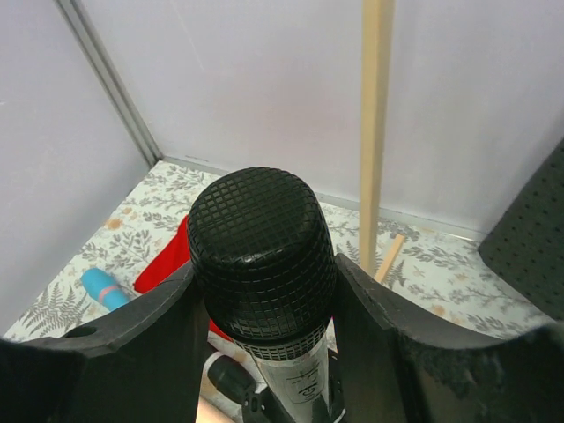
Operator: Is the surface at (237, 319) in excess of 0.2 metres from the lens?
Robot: no
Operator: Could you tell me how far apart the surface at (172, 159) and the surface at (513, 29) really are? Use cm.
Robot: around 68.2 centimetres
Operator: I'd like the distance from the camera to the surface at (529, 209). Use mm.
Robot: around 450 millimetres
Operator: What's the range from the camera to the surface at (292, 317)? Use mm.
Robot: around 110 millimetres
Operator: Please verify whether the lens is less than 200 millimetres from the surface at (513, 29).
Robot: no
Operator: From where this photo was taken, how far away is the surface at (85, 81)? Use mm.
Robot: around 702 millimetres
